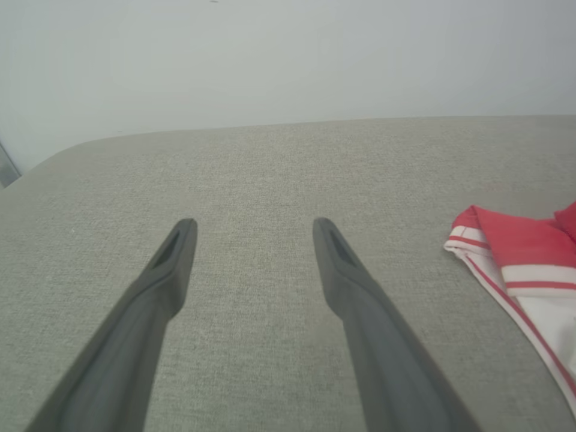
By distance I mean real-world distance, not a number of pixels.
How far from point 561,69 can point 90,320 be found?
83.2cm

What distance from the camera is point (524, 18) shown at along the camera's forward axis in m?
0.51

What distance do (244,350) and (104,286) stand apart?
0.385 ft

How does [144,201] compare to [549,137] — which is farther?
[549,137]

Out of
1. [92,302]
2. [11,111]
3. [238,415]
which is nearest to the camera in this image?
[238,415]

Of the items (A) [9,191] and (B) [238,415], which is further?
(A) [9,191]

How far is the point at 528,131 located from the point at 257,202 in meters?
0.34

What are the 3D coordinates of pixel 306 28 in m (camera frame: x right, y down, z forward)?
(0.035, -0.341, 0.518)

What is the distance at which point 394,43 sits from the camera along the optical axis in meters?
0.53

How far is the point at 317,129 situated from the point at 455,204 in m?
0.21

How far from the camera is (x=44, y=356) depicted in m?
0.17

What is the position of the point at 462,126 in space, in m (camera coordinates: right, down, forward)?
(0.224, -0.115, 0.382)

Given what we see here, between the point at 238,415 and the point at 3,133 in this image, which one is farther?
the point at 3,133

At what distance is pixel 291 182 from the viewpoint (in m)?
0.29

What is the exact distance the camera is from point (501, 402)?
0.489ft

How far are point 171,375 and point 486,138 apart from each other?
1.296ft

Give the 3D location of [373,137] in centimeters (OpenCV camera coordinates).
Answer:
(10.7, -9.8, 37.0)

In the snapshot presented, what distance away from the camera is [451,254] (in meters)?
0.21

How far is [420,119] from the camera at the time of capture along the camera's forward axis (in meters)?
0.41

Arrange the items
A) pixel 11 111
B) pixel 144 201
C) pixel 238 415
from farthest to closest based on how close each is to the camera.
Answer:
pixel 11 111 → pixel 144 201 → pixel 238 415

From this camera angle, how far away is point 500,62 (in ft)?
1.81

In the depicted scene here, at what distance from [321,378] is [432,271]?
10.4 cm

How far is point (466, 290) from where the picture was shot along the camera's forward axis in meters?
0.19
